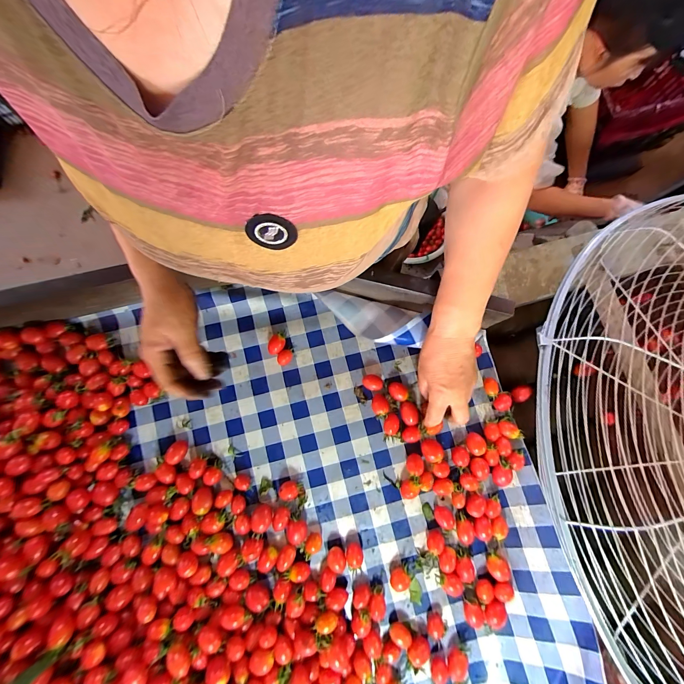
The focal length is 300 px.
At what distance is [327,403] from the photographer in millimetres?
452

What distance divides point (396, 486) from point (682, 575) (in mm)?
374

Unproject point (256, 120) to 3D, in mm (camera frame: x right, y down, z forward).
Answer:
(-46, -119, 163)

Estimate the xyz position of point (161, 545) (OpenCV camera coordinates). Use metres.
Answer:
(-0.242, 0.273, 0.407)

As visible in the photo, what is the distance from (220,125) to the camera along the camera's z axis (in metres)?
0.168

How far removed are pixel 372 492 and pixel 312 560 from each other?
0.404ft

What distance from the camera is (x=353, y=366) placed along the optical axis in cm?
46.5

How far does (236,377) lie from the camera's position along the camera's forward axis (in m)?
0.453

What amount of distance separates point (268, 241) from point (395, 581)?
455mm

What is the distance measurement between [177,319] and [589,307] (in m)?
0.581

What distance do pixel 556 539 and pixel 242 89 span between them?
1.827ft

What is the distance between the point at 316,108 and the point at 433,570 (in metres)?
0.527

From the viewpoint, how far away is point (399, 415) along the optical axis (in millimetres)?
446

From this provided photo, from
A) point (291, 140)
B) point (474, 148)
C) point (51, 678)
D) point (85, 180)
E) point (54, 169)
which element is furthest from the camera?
point (54, 169)

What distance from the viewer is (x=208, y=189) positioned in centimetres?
20.4

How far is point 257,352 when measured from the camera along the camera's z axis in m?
0.463

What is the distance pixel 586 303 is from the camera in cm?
47.7

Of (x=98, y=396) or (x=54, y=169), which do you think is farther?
(x=54, y=169)

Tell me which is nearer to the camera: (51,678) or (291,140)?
(291,140)

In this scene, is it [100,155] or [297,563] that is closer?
[100,155]

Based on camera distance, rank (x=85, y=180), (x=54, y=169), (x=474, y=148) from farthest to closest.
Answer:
(x=54, y=169), (x=85, y=180), (x=474, y=148)

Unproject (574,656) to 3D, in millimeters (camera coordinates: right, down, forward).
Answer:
(271, 367, 355)

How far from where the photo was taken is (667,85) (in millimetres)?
1246
